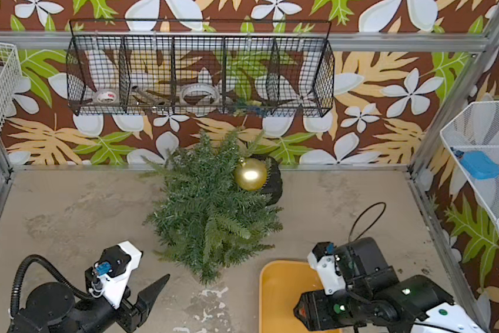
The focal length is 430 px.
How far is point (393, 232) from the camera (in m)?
1.09
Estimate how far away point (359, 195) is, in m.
1.17
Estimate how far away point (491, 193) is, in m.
0.95
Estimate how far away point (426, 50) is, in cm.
98.6
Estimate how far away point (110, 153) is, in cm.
124.3
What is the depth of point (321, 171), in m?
1.26
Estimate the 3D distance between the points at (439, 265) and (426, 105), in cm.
40.9
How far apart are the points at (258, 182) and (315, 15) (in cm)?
43.3
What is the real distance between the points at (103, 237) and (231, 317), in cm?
38.0
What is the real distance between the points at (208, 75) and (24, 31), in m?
0.42
